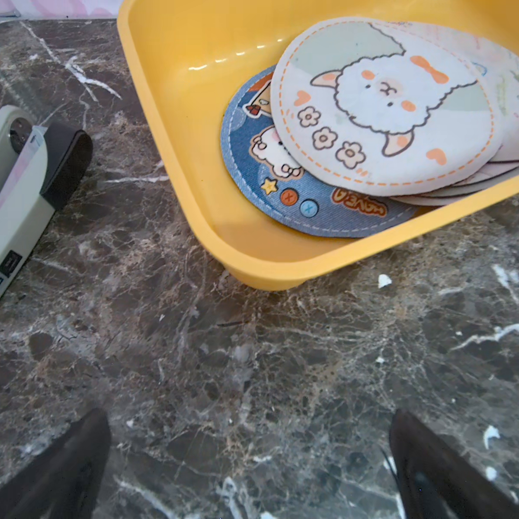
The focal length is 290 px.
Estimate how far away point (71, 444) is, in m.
0.076
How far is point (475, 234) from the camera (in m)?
0.219
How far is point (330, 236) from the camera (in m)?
0.212
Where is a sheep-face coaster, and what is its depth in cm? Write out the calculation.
Location: (385, 112)
Edges: (274, 82), (497, 138)
Span in the image = sqrt((497 - 274)**2 + (138 - 82)**2) = 230 px
Real span ~ 17.3 cm
Depth = focal length * real span / span in the image = 290 * 17.3 / 230 = 21.8 cm
